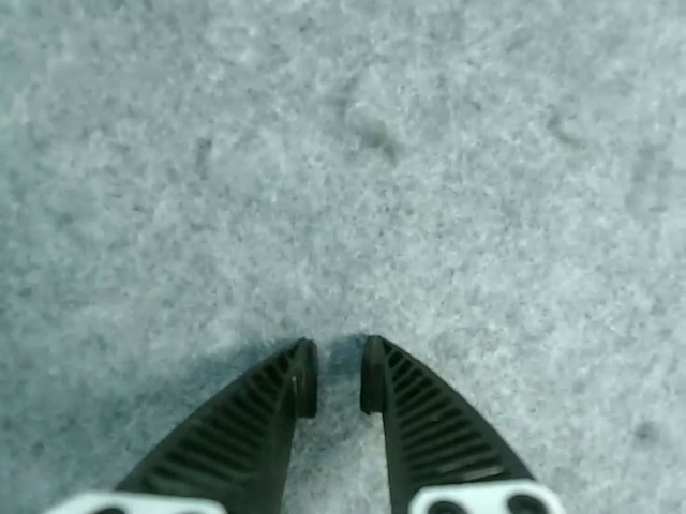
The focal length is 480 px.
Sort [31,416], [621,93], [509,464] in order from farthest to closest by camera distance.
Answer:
[621,93] > [31,416] > [509,464]

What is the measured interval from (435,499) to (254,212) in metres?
0.08

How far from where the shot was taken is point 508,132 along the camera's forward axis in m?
0.13

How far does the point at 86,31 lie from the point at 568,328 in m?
0.14

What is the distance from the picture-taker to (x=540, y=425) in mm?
129

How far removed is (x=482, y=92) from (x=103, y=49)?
9.5 cm

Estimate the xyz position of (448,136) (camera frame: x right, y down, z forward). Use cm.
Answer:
(2.5, -3.2, 12.7)

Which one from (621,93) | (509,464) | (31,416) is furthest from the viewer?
(621,93)

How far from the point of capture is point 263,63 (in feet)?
0.40

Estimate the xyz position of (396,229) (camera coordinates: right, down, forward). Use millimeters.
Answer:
(11, -7, 124)

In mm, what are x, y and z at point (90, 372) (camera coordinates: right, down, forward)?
(-61, 27, 113)

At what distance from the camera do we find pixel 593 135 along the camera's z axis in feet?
0.43

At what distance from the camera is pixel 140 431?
11.4cm

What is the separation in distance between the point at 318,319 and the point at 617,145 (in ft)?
0.31

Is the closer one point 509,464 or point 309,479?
point 509,464

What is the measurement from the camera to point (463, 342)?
12.7cm

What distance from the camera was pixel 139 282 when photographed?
11.5 cm

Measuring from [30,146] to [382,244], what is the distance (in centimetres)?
8.6

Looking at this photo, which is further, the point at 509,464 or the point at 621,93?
the point at 621,93

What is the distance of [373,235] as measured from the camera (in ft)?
0.41

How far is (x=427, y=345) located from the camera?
0.411 feet

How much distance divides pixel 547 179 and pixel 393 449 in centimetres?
8.3
